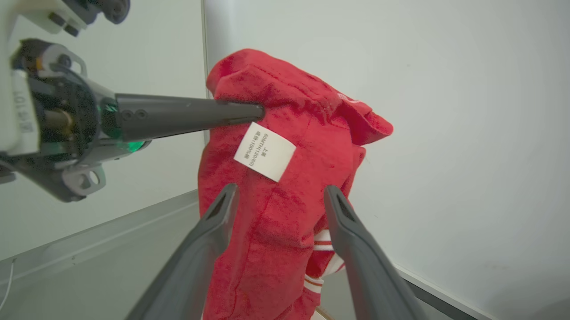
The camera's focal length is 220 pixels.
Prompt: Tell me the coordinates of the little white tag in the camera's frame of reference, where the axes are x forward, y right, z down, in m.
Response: (0.129, -0.011, -0.016)

